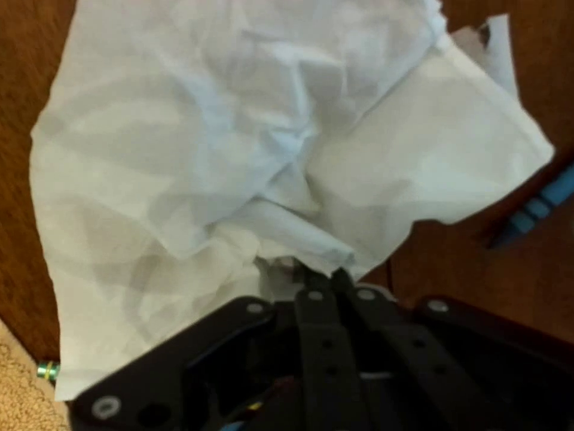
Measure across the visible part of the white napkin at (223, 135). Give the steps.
Actual span ≈ 13.8 cm
Edges: (36, 215), (450, 39)
Span in the image = √((450 - 36)² + (215 - 39)²) = 450 px
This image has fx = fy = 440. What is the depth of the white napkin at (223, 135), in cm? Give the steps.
Depth = focal length × actual span / span in the image = 440 × 13.8 / 450 = 13.5 cm
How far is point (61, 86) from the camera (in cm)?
12.9
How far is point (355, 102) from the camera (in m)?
0.131
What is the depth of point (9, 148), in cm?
14.1
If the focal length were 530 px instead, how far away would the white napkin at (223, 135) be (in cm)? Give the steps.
Depth = focal length × actual span / span in the image = 530 × 13.8 / 450 = 16.3 cm
